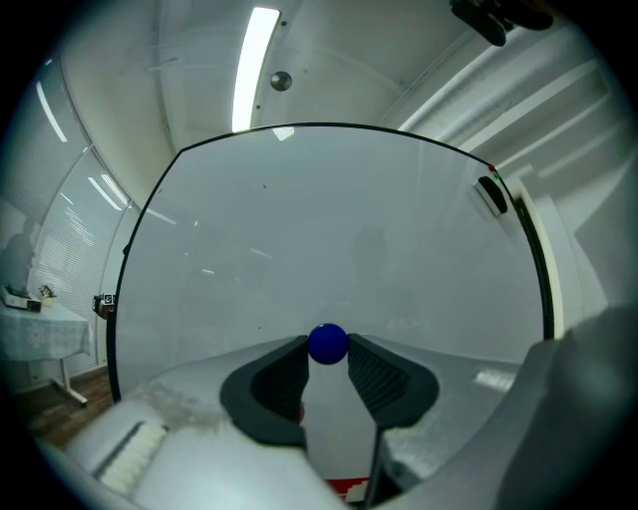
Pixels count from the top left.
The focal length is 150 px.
[request] What's the depth of the blue magnet in this frame?
[reply] The depth is 0.097 meters.
